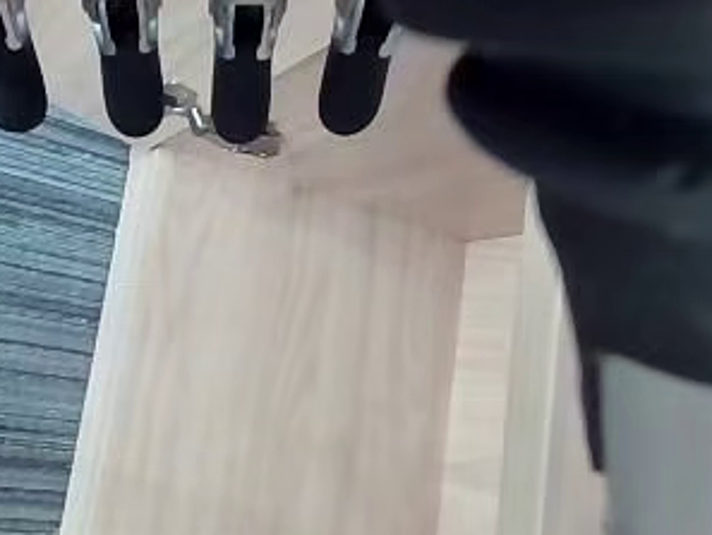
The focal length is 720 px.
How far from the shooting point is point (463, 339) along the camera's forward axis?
0.768 metres

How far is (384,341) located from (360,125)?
1.849ft

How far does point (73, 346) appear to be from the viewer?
604 millimetres

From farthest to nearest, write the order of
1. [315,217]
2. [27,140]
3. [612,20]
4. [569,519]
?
[315,217] → [27,140] → [569,519] → [612,20]

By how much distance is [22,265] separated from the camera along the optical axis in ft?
1.905

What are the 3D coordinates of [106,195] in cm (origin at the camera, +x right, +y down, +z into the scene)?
(-22.5, -6.5, 63.1)

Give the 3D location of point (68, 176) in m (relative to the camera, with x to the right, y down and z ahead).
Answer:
(-0.253, -0.081, 0.610)

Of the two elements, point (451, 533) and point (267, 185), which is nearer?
point (267, 185)

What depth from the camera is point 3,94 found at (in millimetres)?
142

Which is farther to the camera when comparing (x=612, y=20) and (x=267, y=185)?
(x=267, y=185)

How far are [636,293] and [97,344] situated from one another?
0.605 metres

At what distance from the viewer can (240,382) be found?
619 millimetres

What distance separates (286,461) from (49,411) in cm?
21.0

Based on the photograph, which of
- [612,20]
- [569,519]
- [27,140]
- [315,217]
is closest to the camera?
[612,20]

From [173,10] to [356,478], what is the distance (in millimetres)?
455

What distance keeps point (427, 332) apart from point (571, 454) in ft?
1.626

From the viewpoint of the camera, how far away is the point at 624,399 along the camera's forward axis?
0.062 m

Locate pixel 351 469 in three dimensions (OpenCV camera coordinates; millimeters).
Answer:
(-6, 184, 682)

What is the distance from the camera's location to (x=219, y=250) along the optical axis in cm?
61.4

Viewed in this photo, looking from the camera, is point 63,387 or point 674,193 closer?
point 674,193

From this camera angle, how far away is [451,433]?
29.64 inches

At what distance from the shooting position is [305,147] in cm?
56.4

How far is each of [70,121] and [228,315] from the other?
0.738 feet
